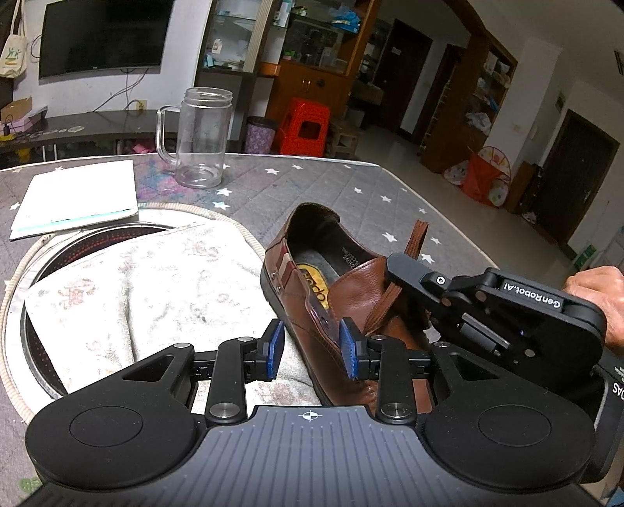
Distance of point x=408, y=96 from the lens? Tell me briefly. In this image, the depth of point x=408, y=96 is roughly 4185 mm.
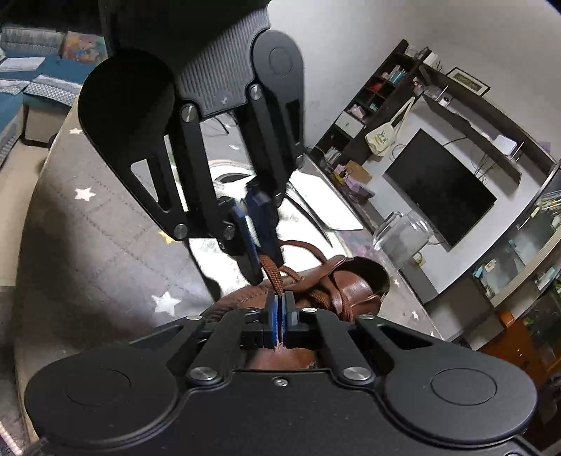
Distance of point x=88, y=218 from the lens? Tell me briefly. In this image, the depth of point x=88, y=218 is roughly 204 mm.
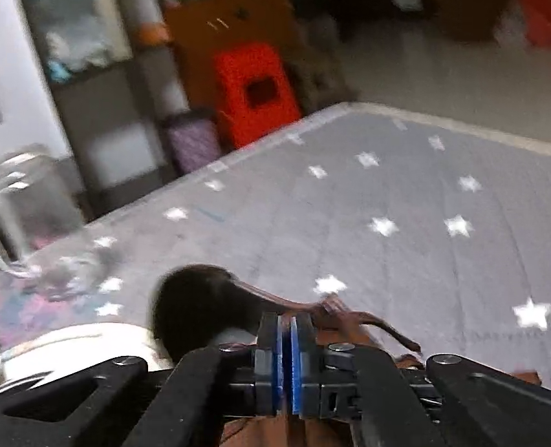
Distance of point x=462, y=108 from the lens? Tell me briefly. In this image, the depth of point x=462, y=108 is roughly 2323 mm.
